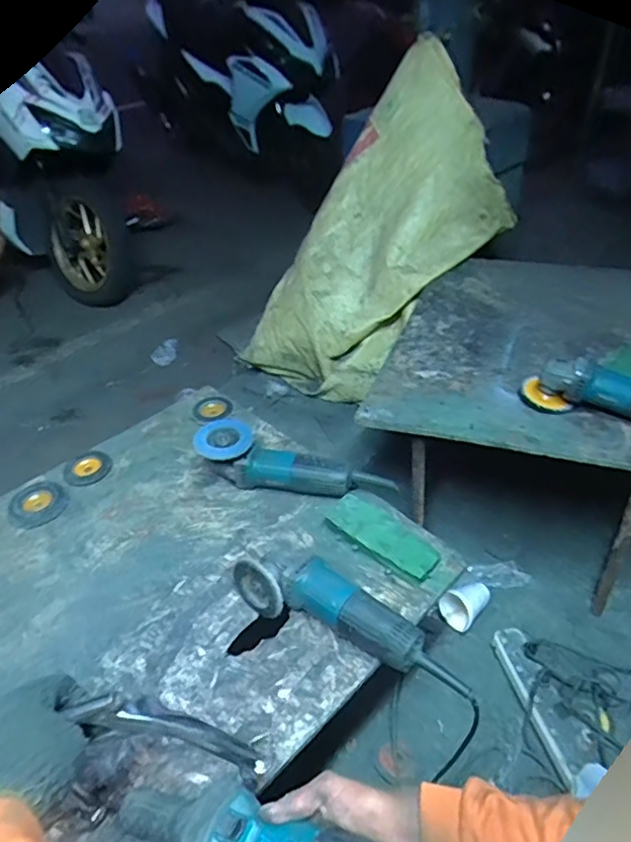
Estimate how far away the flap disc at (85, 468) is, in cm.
100.9
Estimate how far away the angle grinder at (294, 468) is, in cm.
95.4
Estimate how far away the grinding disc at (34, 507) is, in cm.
95.1
